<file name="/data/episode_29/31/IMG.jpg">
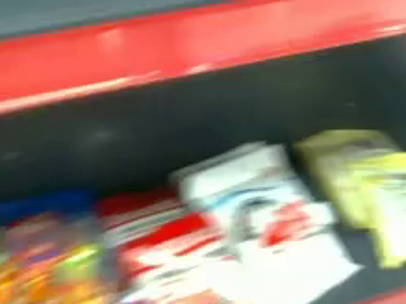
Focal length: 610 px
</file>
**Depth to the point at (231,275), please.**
approx. 69.3 cm

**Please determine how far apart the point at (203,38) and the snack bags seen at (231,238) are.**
approx. 37.1 cm

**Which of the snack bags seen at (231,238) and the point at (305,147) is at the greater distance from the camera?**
the point at (305,147)

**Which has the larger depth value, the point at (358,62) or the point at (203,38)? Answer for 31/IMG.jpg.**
the point at (358,62)

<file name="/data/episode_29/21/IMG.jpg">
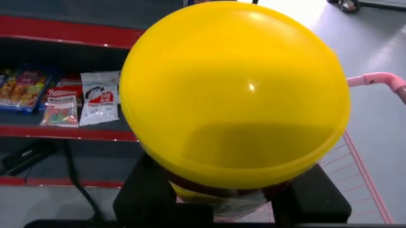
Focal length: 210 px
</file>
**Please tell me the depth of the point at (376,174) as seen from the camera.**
approx. 139.8 cm

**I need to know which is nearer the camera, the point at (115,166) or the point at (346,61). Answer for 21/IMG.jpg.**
the point at (115,166)

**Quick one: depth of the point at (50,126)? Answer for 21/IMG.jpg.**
approx. 71.8 cm

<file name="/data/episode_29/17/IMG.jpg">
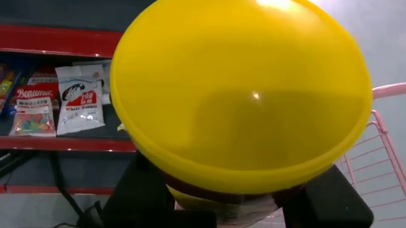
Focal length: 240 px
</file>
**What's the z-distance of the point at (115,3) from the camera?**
approx. 37.5 cm

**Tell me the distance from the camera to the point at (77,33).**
approx. 34.3 cm

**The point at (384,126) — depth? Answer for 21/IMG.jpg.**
approx. 160.8 cm

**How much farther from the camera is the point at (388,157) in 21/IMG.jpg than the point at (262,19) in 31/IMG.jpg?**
106.7 cm

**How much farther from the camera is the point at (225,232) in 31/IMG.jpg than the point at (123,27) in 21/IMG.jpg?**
30.7 cm

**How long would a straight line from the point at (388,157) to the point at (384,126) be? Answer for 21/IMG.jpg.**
approx. 26.1 cm

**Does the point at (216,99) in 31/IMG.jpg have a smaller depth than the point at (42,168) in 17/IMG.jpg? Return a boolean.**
true

